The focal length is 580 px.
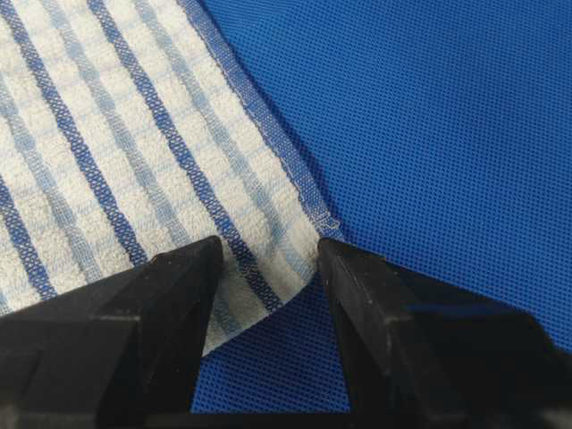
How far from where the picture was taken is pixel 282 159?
170mm

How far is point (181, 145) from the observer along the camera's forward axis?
17.0 cm

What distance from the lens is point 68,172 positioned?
167mm

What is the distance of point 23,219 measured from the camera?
0.163 m

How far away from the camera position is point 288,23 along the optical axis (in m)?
0.174

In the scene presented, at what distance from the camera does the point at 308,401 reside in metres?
0.150

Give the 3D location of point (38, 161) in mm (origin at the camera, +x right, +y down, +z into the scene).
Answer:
(-68, -17, 162)

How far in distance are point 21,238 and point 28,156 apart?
2.3 cm

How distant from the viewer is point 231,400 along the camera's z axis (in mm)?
167

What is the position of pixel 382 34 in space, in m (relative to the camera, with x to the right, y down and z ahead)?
(0.030, -0.056, 0.173)

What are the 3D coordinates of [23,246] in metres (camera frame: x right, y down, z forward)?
(-0.072, 0.007, 0.161)

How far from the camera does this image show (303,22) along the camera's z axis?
17.4 centimetres

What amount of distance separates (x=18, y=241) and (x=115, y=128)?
42 mm

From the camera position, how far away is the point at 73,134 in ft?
0.528
